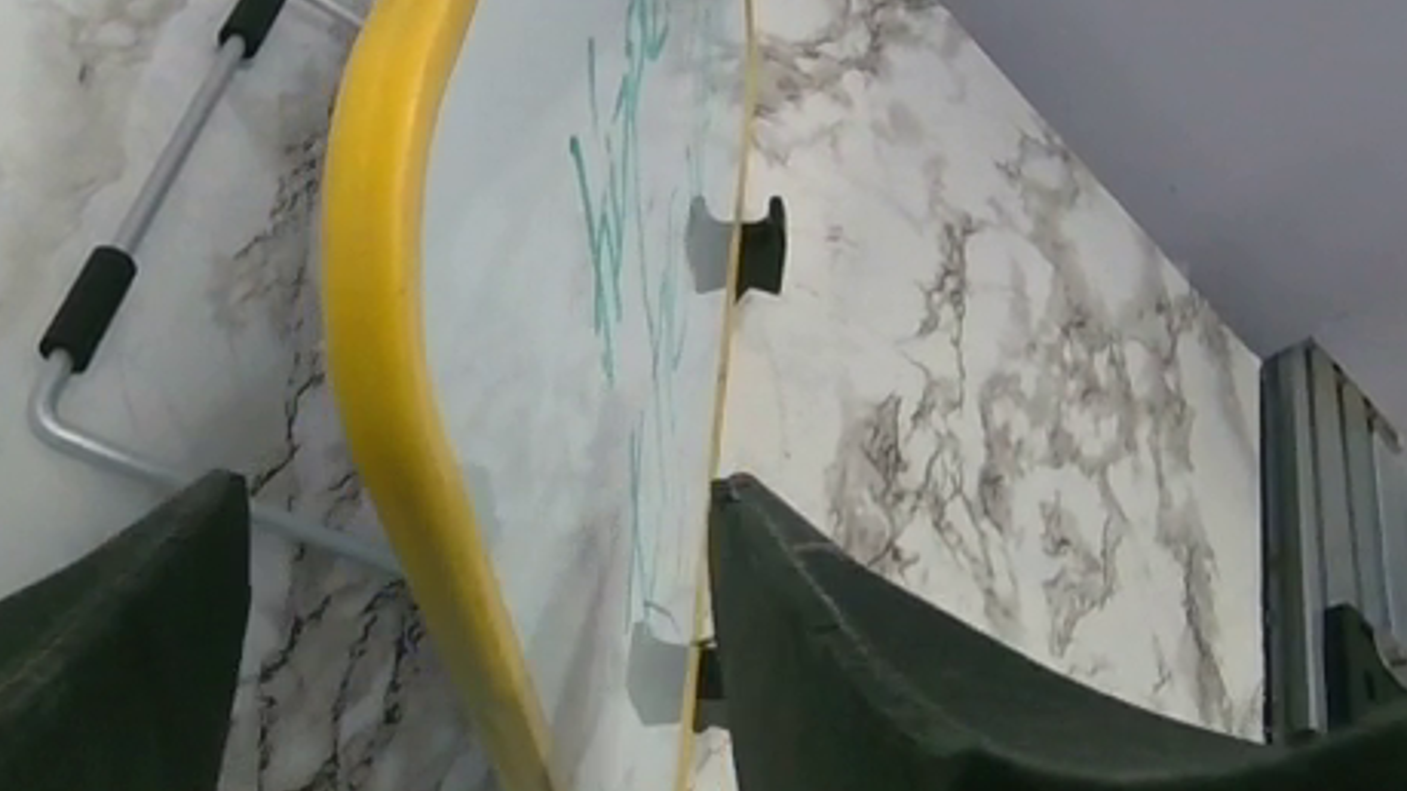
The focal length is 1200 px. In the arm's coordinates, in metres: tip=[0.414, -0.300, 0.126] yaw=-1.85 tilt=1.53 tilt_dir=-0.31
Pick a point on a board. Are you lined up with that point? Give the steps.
Board: at (541, 118)
Where the gripper would land, going straight down: (481, 506)
Offset right in the picture ≈ -0.022 m (measured in the arm's xy plane; from this camera angle, the point appears right of the landing spot)
Offset up in the picture ≈ 0.012 m
Picture right, in the arm's axes = (cos(yaw), sin(yaw)) = (cos(-1.85), sin(-1.85)) = (-0.276, -0.961)
Picture up, in the arm's axes = (-sin(yaw), cos(yaw)) = (0.961, -0.276)
Move = offset right * picture right + offset up * picture up = -0.022 * (-0.276, -0.961) + 0.012 * (0.961, -0.276) = (0.018, 0.018) m
Goal = tip + move = (0.414, -0.300) + (0.018, 0.018) = (0.432, -0.282) m
Distance to move = sqrt(0.018^2 + 0.018^2) = 0.025 m
Lined up (within 0.02 m)? 0.025 >= 0.02, so no
